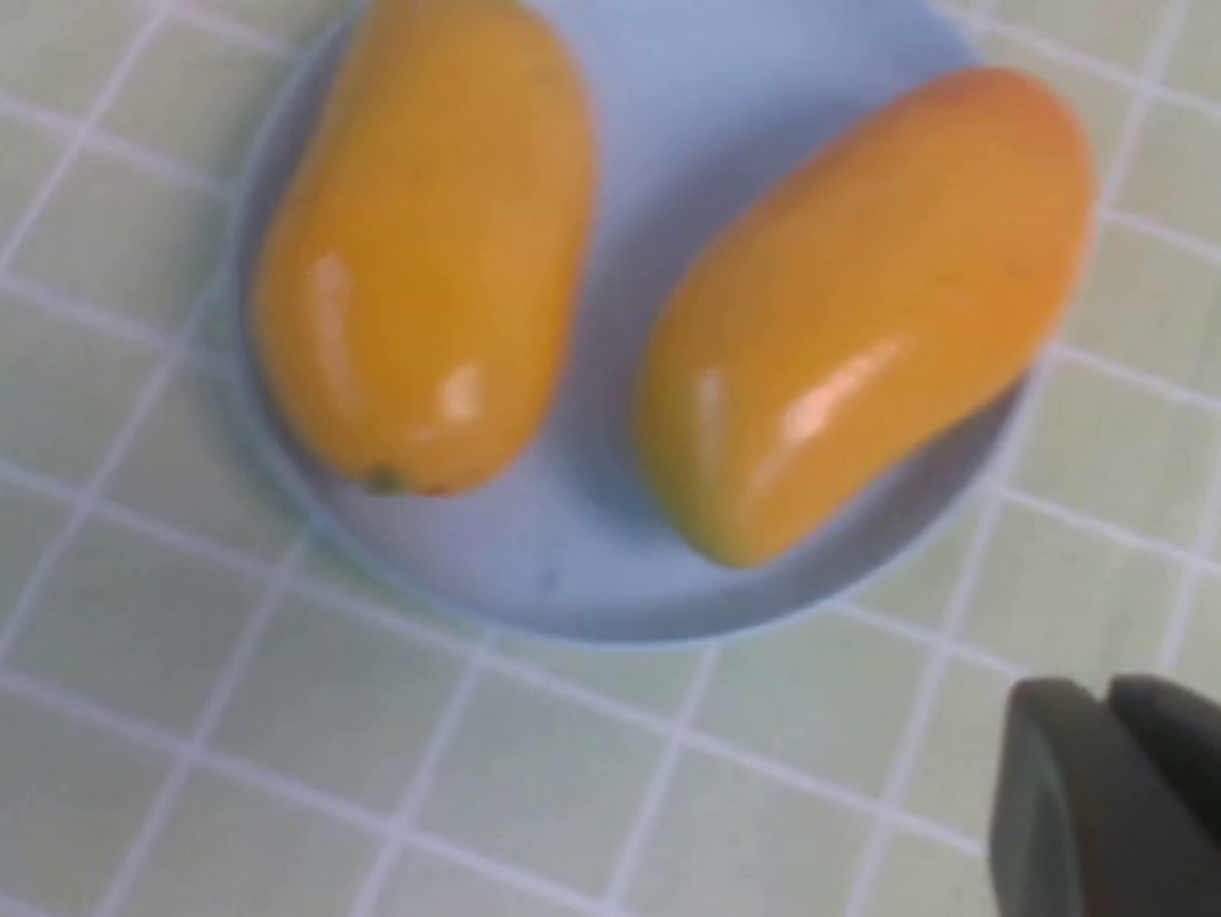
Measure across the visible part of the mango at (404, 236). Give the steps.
True span ≈ 6.5 cm
Opposite edges: (281, 206), (581, 279)
Span in pixels = √((581 − 281)² + (279 − 206)²) = 309 px
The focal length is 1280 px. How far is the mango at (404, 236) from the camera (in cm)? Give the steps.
Distance = focal length × true span / span in pixels = 1280 × 6.5 / 309 = 26.9 cm
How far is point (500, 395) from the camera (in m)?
0.262
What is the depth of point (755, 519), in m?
0.264
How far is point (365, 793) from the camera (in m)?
0.278
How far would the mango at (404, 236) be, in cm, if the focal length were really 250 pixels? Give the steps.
Distance = focal length × true span / span in pixels = 250 × 6.5 / 309 = 5.3 cm
